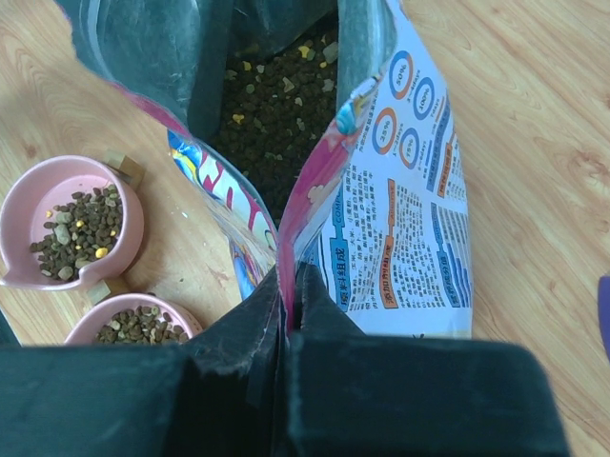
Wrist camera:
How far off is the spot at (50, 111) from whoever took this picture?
18.2 inches
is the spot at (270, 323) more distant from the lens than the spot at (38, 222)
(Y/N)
N
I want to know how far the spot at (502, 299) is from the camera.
14.9 inches
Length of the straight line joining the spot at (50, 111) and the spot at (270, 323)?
19.3 inches
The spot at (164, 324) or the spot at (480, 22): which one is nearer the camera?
The spot at (164, 324)
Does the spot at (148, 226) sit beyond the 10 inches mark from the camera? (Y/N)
Y
